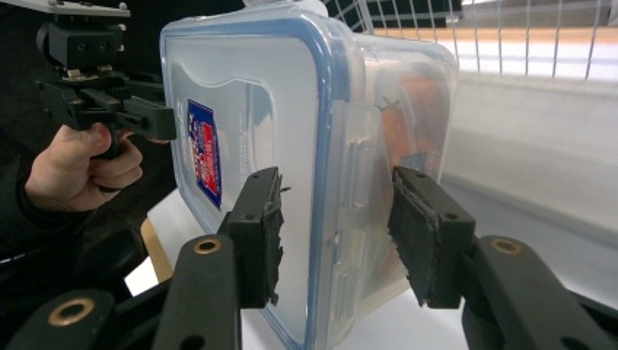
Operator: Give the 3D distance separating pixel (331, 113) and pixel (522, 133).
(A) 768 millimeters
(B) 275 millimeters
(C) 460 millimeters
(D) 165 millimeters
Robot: (B) 275 millimeters
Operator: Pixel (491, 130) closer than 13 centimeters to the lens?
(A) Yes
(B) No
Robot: (B) No
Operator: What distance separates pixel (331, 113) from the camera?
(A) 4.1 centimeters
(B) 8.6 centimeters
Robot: (B) 8.6 centimeters
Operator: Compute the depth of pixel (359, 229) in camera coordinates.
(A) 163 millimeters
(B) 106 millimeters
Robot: (B) 106 millimeters
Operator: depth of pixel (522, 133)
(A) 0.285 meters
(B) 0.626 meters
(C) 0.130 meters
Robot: (A) 0.285 meters
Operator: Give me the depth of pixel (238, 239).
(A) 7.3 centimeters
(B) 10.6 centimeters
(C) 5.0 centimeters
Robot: (A) 7.3 centimeters
